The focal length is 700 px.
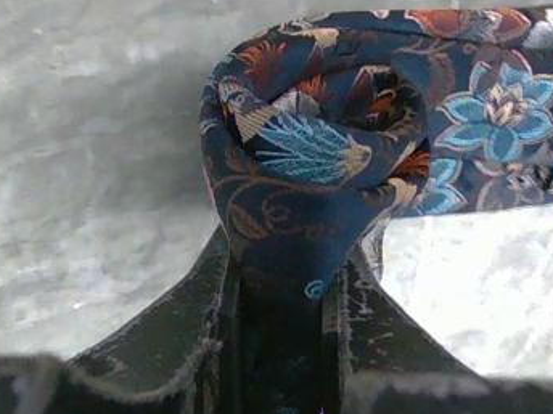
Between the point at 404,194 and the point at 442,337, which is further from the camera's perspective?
the point at 442,337

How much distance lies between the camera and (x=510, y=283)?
0.785ft

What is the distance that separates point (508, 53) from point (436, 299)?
0.276ft

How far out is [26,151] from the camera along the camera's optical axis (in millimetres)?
155

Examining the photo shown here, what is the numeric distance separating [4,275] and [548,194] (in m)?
0.16

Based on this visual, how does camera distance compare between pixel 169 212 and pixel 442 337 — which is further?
pixel 442 337

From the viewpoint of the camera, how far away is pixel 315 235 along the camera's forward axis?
0.352 ft

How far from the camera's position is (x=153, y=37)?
0.16 meters

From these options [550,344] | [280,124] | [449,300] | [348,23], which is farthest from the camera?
[550,344]

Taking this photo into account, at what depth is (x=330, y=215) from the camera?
107mm

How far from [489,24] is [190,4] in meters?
0.08

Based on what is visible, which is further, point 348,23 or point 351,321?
point 348,23

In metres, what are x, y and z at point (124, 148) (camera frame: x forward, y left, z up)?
(0.164, 0.035, 0.014)

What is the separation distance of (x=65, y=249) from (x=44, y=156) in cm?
2.4

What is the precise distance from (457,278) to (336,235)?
130 millimetres

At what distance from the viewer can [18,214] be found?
0.527 ft

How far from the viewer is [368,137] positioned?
4.54 inches

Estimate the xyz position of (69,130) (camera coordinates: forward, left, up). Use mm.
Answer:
(157, 46, 17)

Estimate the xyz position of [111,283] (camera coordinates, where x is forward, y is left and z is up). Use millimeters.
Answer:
(177, 40, -19)

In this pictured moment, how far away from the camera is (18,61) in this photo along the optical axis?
0.15m

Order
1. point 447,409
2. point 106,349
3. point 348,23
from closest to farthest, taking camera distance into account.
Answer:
point 447,409
point 106,349
point 348,23

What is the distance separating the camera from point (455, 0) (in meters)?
0.18

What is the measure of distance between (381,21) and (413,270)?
0.08 metres
